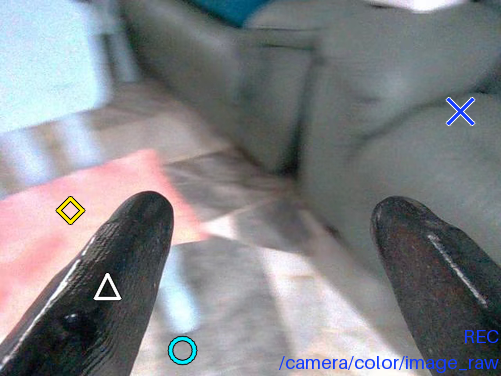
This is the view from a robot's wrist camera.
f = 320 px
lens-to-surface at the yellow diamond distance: 574 millimetres
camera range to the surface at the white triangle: 60 millimetres
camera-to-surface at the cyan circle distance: 776 millimetres
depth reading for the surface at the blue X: 788 millimetres
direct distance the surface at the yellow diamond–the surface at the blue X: 891 millimetres
